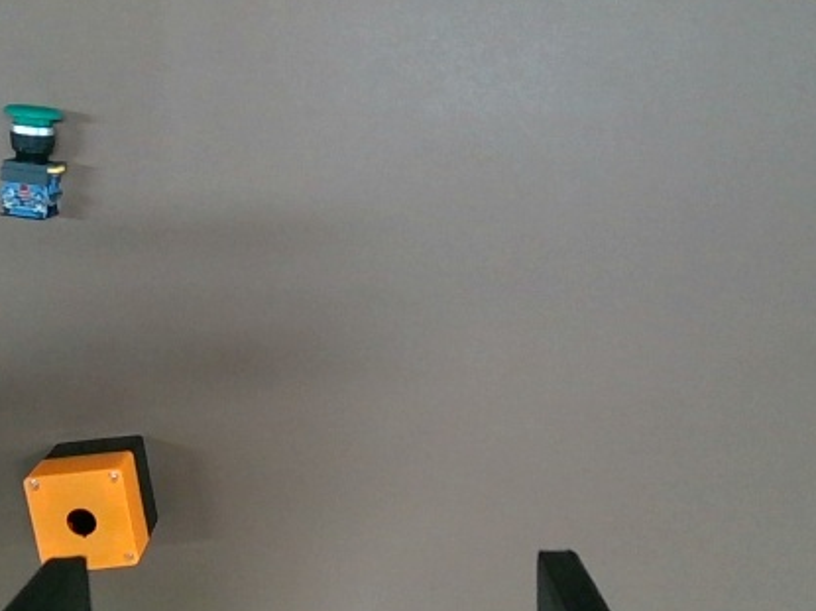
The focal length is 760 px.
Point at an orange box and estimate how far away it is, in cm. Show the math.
Position in the image: (87, 501)
Endpoints: (29, 514), (152, 497)
Size in the image = sqrt((152 - 29)**2 + (514 - 497)**2) = 124 px
True size ~ 8.9 cm
Distance from the camera = focal length * true size / size in the image = 760 * 8.9 / 124 = 54.5 cm
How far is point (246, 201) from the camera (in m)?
0.570
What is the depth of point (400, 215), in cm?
57.5
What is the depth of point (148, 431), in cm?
60.7
